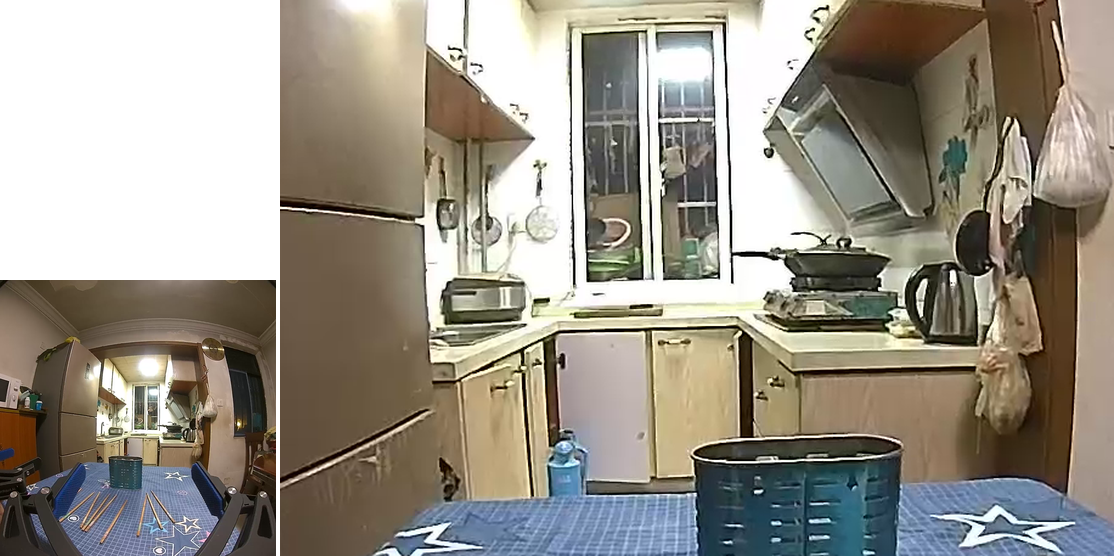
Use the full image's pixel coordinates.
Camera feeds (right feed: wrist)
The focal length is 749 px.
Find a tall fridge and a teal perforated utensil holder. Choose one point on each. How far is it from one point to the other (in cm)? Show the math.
Tall fridge: pixel (324, 245), depth ≈ 94.0 cm
Teal perforated utensil holder: pixel (795, 538), depth ≈ 51.2 cm
Offset across the image ≈ 65.2 cm
Depth offset = 94.0 - 51.2 = 42.8 cm
Total distance = √(offset across the image² + depth offset²) = √(65.2² + 42.8²) = 78.0 cm
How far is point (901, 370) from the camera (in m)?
1.752
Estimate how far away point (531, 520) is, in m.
0.827
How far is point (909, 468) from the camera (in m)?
1.793
